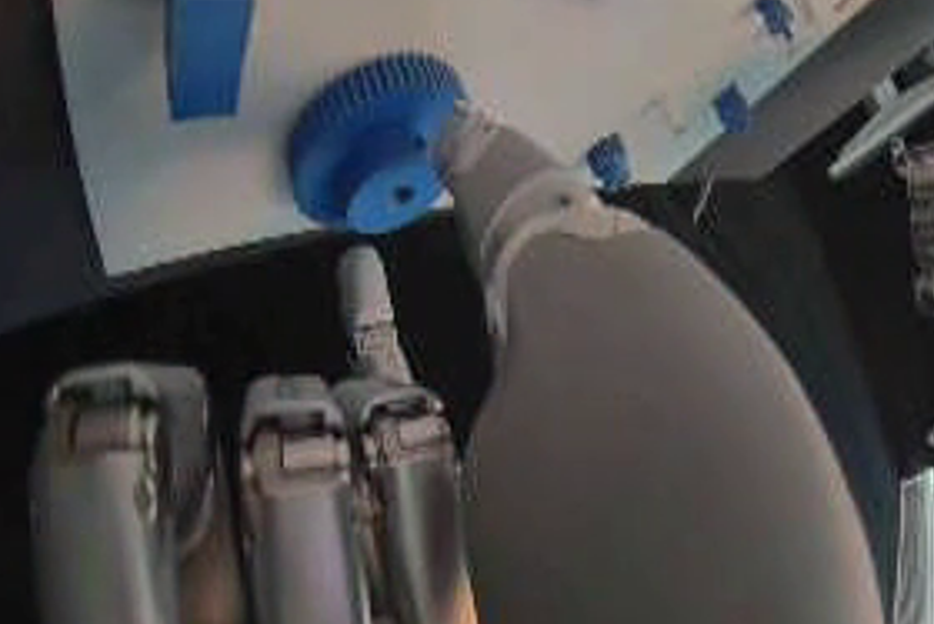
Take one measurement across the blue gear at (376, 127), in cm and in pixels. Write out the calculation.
Physical size ≈ 4.5 cm
Edge pixels: (376, 61), (376, 231)
Apparent size = 231 − 61 = 170 px
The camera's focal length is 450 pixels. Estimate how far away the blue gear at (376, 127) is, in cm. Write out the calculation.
Distance from the camera = focal length × physical size / apparent size = 450 × 4.5 / 170 = 11.9 cm
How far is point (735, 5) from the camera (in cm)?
16.4
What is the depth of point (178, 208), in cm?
11.3
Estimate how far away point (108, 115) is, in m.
0.074
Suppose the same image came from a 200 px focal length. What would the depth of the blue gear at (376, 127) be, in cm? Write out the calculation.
Distance from the camera = focal length × physical size / apparent size = 200 × 4.5 / 170 = 5.3 cm
